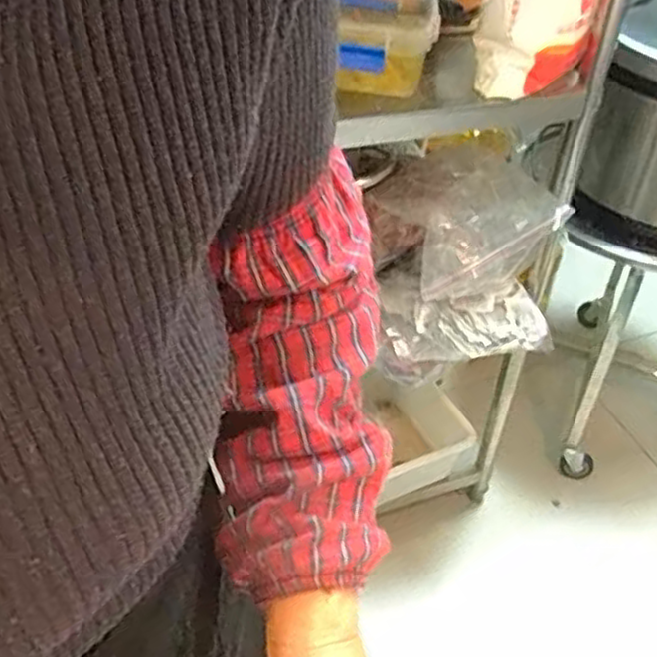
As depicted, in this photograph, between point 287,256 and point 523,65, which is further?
point 523,65

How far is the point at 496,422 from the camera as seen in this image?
1.396 meters

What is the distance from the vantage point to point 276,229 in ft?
1.105

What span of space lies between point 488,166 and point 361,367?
0.793 meters

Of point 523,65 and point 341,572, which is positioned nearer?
point 341,572

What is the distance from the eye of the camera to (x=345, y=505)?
0.358 metres

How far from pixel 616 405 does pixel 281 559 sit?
5.401ft

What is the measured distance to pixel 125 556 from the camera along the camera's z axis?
8.88 inches

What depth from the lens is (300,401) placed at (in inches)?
13.61

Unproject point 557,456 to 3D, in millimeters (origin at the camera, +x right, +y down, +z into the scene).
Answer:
(545, 305, 1671)

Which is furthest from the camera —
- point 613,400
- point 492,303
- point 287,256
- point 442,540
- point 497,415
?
point 613,400

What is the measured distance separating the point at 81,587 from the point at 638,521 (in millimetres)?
1603

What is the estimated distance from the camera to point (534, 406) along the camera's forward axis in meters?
1.786

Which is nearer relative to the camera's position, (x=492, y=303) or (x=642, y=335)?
(x=492, y=303)

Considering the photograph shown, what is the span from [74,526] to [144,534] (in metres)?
0.026

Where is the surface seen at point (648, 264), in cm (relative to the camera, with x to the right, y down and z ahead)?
(56.5, -11.1, 123.9)

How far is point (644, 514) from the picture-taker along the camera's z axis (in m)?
1.586

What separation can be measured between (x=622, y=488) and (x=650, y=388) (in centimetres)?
32.8

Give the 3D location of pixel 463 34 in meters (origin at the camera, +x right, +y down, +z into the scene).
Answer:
(0.191, -0.409, 1.012)

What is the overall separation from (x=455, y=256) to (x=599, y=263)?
1.175 meters

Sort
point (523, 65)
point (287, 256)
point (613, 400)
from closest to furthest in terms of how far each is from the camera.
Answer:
point (287, 256)
point (523, 65)
point (613, 400)

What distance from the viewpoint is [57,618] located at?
0.710ft

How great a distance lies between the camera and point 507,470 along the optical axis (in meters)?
1.704
